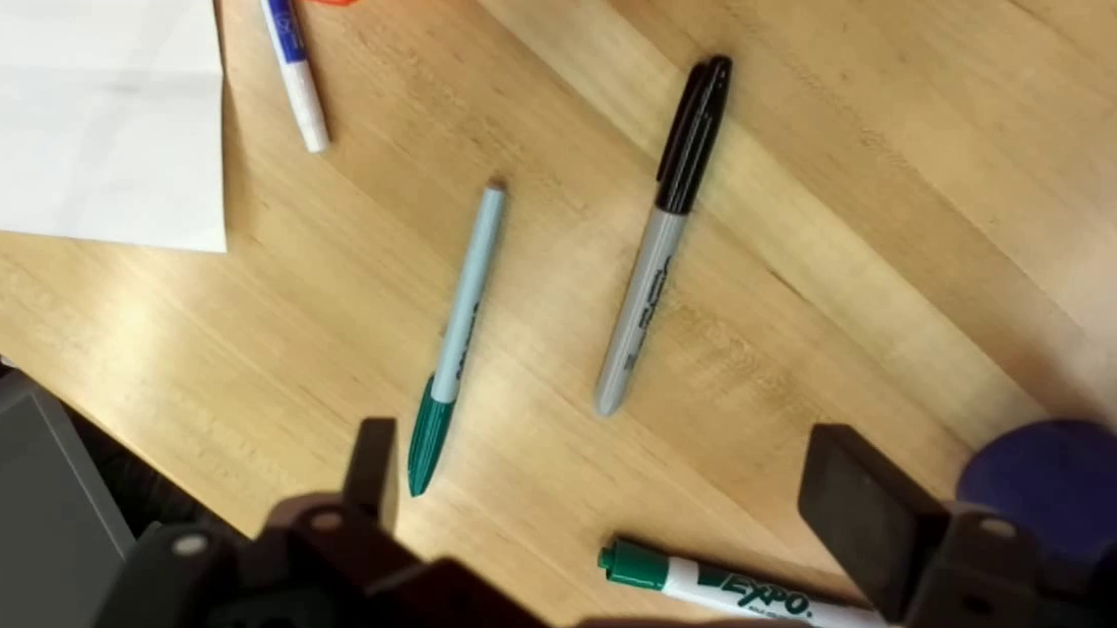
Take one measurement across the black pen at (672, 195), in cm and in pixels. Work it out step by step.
True size ≈ 13.4 cm
Edges: (602, 414), (718, 56)
Size in the image = √((718 − 602)² + (414 − 56)²) = 376 px
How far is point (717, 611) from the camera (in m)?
0.34
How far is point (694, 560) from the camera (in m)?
0.33
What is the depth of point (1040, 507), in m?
0.25
